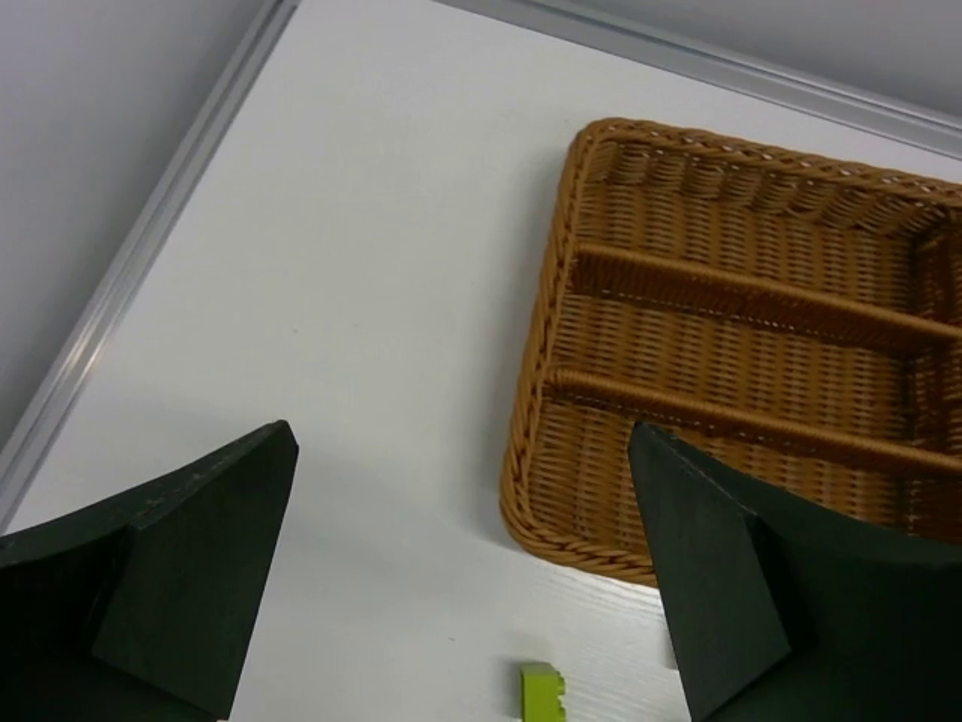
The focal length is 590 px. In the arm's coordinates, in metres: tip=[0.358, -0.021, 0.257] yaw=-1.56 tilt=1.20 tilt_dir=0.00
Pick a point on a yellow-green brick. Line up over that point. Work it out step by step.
Yellow-green brick: pixel (541, 694)
Spot straight below the gripper: (458, 513)
Gap right in the picture ~ 0.048 m
Gap up in the picture ~ -0.103 m
Picture right, in the arm's axes = (cos(yaw), sin(yaw)) = (cos(-1.56), sin(-1.56)) = (0.011, -1.000)
Picture up, in the arm's axes = (-sin(yaw), cos(yaw)) = (1.000, 0.011)
Move = gap right * picture right + gap up * picture up = 0.048 * (0.011, -1.000) + (-0.103) * (1.000, 0.011) = (-0.102, -0.049) m
Goal = tip + move = (0.358, -0.021) + (-0.102, -0.049) = (0.256, -0.070) m
Distance to move = sqrt((-0.102)**2 + (-0.049)**2) = 0.113 m
Lined up already (within 0.02 m)? 0.113 >= 0.02, so no
